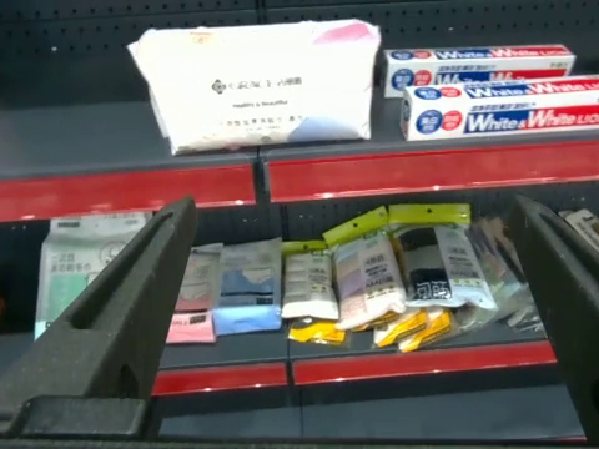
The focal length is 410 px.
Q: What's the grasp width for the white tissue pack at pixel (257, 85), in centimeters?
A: 11.4 centimeters.
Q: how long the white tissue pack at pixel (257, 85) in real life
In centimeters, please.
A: 20.1 centimeters.
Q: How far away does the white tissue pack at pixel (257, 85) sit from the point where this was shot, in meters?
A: 0.365 meters.
